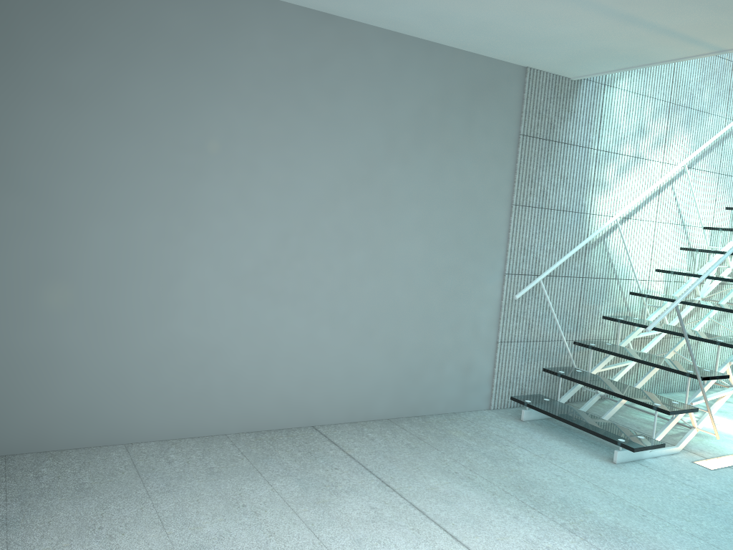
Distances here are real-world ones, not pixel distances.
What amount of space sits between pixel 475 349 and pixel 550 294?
0.64m

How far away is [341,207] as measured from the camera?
313 centimetres

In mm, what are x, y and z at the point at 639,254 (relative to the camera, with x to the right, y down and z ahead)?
(1841, 11, 4277)

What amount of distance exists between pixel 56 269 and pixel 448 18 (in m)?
2.01

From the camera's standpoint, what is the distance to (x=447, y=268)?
349 centimetres

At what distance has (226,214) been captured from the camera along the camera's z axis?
284cm

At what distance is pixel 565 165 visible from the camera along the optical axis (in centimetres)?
385

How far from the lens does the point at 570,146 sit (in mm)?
3860

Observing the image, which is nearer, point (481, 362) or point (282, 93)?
point (282, 93)

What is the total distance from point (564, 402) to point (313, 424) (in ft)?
5.03

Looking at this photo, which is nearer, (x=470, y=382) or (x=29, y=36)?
(x=29, y=36)

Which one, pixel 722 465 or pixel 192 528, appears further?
pixel 722 465

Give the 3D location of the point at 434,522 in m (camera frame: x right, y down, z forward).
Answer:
(0.24, 0.97, 2.27)

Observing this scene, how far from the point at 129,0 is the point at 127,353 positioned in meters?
1.45

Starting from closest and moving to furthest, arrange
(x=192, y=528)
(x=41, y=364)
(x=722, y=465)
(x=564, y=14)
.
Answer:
(x=192, y=528)
(x=41, y=364)
(x=564, y=14)
(x=722, y=465)

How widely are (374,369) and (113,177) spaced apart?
5.21 ft

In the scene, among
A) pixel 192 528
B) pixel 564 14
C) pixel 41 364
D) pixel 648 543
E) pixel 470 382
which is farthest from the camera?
pixel 470 382

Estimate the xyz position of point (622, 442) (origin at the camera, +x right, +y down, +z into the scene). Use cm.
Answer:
(122, 90, 303)

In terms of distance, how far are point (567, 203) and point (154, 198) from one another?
245 cm

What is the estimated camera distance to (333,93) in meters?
3.05

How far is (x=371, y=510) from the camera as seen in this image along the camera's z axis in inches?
91.3

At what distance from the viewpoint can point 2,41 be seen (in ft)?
7.73

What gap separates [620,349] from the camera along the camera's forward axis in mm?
3755
